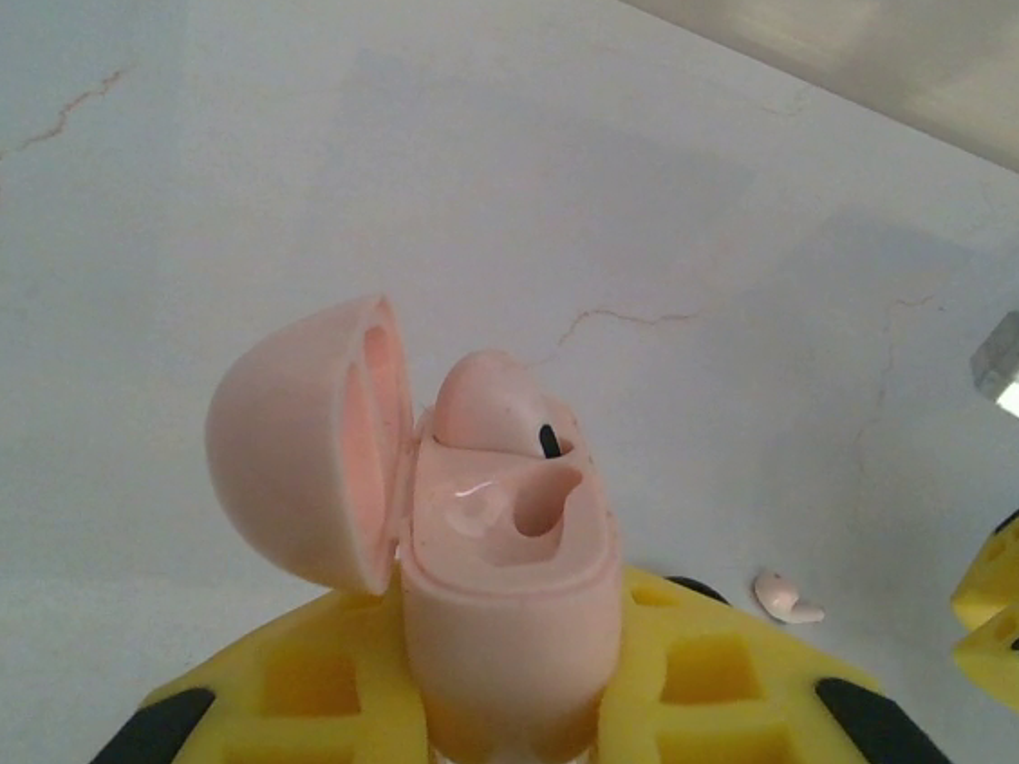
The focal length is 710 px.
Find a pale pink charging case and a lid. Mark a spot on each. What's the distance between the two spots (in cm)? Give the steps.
Pale pink charging case: pixel (331, 481), depth: about 6.1 cm
Lid: pixel (311, 421), depth: about 6.2 cm
Gap across the image: about 0.5 cm
Depth gap = 6.2 - 6.1 = 0.1 cm
Straight-line distance = sqrt(gap across the image^2 + depth gap^2) = sqrt(0.5^2 + 0.1^2) = 0.5 cm
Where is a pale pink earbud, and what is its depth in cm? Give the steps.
Location: (777, 593)
Edge pixels: (755, 578), (808, 622)
Size in pixels = sqrt((808 - 755)^2 + (622 - 578)^2) = 69 px
Real size: about 2.7 cm
Distance = focal length * real size / size in pixels = 710 * 2.7 / 69 = 27.8 cm
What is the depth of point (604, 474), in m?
0.27
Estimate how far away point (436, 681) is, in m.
0.06
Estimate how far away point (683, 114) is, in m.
0.45
